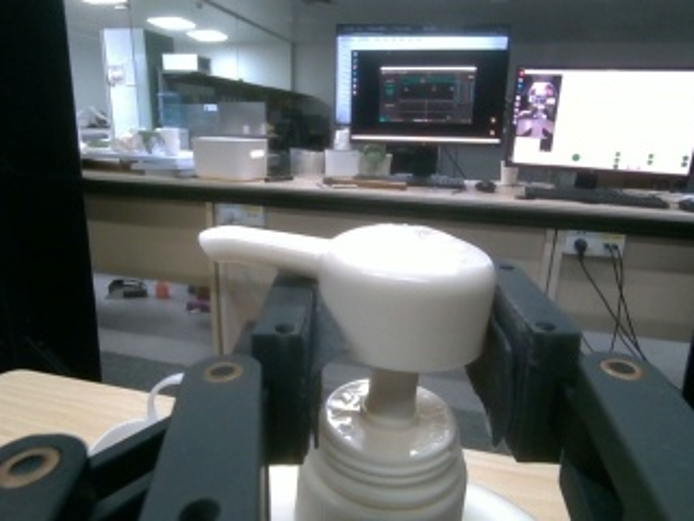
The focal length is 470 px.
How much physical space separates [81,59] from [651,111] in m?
3.939

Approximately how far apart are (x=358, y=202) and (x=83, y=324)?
945mm

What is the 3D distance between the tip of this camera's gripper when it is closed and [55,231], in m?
1.504

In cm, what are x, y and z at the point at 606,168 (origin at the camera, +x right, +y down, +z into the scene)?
(93.3, -33.2, 167.6)

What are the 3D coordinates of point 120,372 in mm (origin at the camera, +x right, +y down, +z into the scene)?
(-897, 443, 1864)

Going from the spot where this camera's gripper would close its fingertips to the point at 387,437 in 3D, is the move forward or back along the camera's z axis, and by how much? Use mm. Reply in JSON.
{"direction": "back", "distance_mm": 21}

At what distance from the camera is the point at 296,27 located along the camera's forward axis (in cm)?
393.6

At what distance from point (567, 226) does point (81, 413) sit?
38.27 inches

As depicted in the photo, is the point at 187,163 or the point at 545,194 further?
the point at 187,163

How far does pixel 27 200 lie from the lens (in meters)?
1.338

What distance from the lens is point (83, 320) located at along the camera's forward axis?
1433 millimetres

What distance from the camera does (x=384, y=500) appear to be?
0.086 m

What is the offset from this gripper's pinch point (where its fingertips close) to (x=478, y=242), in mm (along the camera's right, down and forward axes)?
(433, -71, 1470)

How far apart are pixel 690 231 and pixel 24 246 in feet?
5.705

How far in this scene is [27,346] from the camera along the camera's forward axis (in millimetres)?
1451

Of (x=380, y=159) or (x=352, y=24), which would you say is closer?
(x=380, y=159)

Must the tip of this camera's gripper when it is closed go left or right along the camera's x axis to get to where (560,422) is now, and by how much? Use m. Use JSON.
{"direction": "right", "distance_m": 0.024}

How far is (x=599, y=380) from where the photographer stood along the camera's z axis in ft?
0.220

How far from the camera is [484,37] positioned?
353.7 centimetres

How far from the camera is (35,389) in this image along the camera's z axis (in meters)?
0.596

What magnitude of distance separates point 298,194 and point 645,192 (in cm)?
133.7

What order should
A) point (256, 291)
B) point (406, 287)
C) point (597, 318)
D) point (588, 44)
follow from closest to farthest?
1. point (406, 287)
2. point (597, 318)
3. point (256, 291)
4. point (588, 44)

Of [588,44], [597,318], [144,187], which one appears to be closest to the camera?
[144,187]

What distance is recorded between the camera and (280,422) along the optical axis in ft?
0.255

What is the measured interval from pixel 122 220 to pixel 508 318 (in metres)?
1.997

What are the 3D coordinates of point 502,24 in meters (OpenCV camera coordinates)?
(1.181, -1.790, 3.555)

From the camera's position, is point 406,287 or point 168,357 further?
point 168,357
